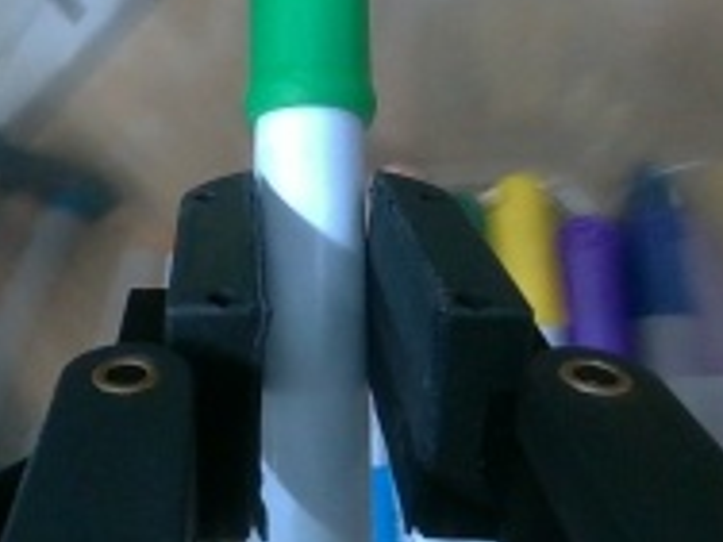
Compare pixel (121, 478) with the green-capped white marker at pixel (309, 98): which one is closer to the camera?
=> That's pixel (121, 478).
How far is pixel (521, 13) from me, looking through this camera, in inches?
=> About 8 in from the camera.
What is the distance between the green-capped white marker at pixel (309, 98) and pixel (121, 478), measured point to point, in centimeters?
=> Just about 6 cm.
